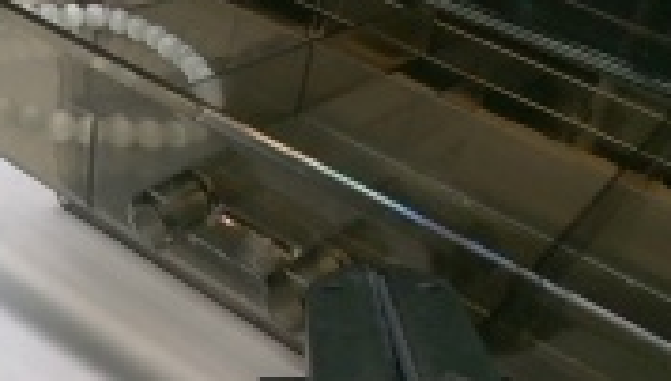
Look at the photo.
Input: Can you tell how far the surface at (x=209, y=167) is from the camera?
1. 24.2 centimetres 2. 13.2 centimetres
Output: 2.
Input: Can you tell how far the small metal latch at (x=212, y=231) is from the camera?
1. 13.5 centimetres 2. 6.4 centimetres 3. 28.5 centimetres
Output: 1.
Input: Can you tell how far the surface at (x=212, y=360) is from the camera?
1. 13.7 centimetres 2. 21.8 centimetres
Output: 2.
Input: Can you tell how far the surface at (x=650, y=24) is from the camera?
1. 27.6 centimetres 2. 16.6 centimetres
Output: 1.
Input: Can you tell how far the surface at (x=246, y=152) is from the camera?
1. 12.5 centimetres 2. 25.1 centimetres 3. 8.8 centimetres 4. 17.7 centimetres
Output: 1.
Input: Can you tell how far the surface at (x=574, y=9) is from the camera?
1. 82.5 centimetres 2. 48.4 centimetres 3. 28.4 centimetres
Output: 3.
